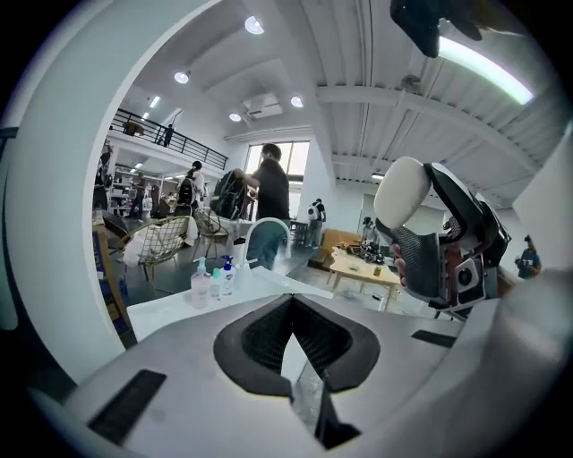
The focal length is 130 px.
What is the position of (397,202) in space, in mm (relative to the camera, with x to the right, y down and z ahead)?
(120, -29, 127)

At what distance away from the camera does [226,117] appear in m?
4.65

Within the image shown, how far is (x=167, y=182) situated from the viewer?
3838 millimetres

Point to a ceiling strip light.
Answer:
[483, 62]

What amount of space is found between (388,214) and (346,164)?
11.386 ft

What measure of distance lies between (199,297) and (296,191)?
5093 millimetres

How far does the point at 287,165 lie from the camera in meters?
5.30

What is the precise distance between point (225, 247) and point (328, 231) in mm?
3465

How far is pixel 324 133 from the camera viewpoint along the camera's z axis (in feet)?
6.31

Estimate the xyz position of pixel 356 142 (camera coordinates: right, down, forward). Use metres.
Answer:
(1.339, -1.712, 2.281)

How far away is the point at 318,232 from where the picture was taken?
4115mm

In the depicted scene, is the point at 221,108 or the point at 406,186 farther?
the point at 221,108

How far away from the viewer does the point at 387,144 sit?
1978 millimetres

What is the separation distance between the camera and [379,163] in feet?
8.75

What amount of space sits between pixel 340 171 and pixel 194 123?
564.3cm

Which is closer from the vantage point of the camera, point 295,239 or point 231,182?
point 231,182

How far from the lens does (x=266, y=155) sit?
120.9 cm

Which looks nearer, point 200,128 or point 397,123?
point 397,123
